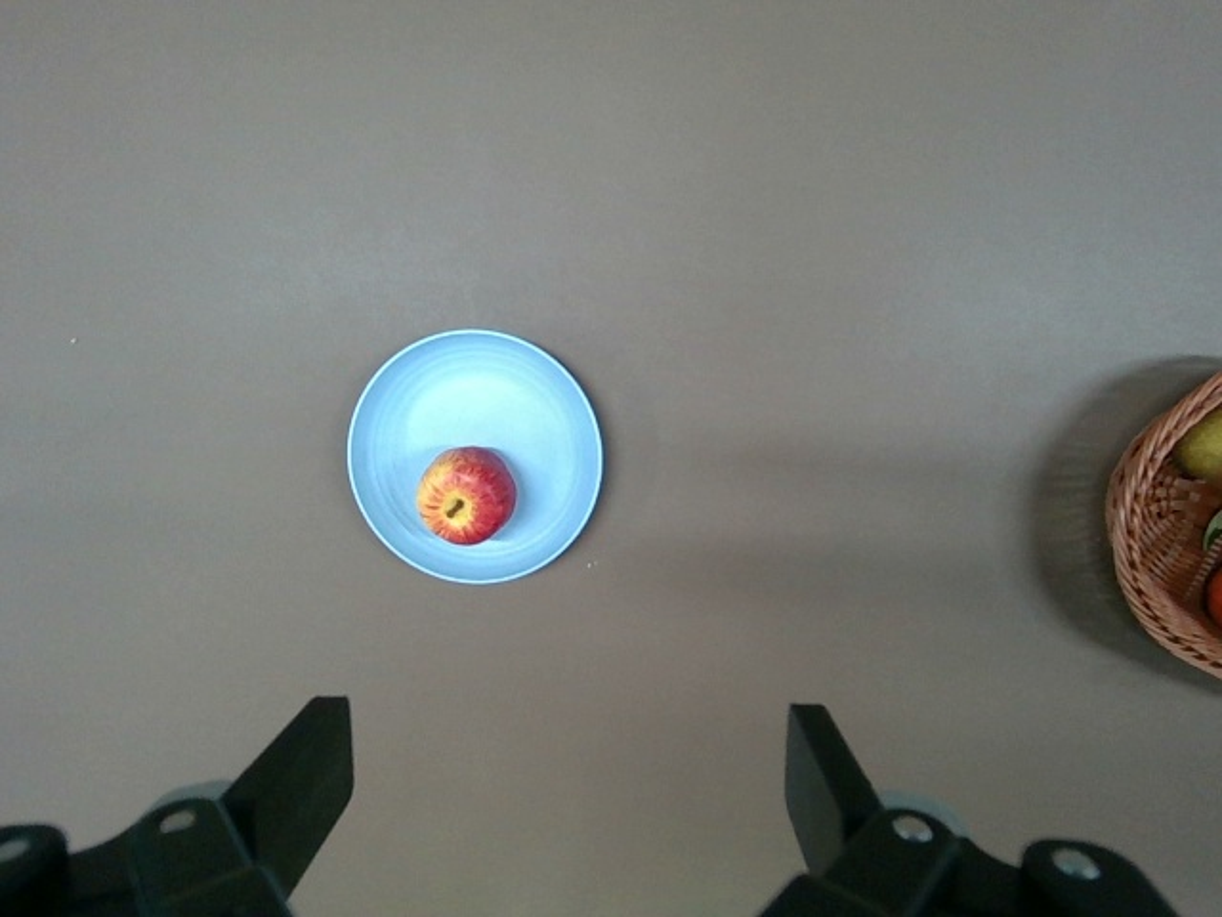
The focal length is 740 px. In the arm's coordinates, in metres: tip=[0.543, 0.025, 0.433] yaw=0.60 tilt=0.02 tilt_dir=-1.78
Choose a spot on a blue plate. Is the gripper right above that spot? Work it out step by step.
Blue plate: at (485, 390)
Spot straight below the gripper: (614, 487)
Gap right in the picture ≈ -0.100 m
Gap up in the picture ≈ 0.079 m
Picture right, in the arm's axes = (cos(yaw), sin(yaw)) = (cos(0.60), sin(0.60)) = (0.825, 0.565)
Picture up, in the arm's axes = (-sin(yaw), cos(yaw)) = (-0.565, 0.825)
Move = gap right × picture right + gap up × picture up = -0.100 × (0.825, 0.565) + 0.079 × (-0.565, 0.825) = (-0.127, 0.009) m
Target = tip + move = (0.543, 0.025) + (-0.127, 0.009) = (0.416, 0.034) m
Length of the move = √((-0.127)² + 0.009²) = 0.127 m
Lined up (within 0.02 m)? 0.127 ≥ 0.02, so no
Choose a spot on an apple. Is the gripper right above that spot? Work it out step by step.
Apple: at (468, 491)
Spot straight below the gripper: (614, 487)
Gap right in the picture ≈ -0.104 m
Gap up in the picture ≈ 0.007 m
Picture right, in the arm's axes = (cos(yaw), sin(yaw)) = (cos(0.60), sin(0.60)) = (0.825, 0.565)
Picture up, in the arm's axes = (-sin(yaw), cos(yaw)) = (-0.565, 0.825)
Move = gap right × picture right + gap up × picture up = -0.104 × (0.825, 0.565) + 0.007 × (-0.565, 0.825) = (-0.090, -0.053) m
Target = tip + move = (0.543, 0.025) + (-0.090, -0.053) = (0.453, -0.028) m
Length of the move = √((-0.090)² + (-0.053)²) = 0.104 m
Lined up (within 0.02 m)? 0.104 ≥ 0.02, so no
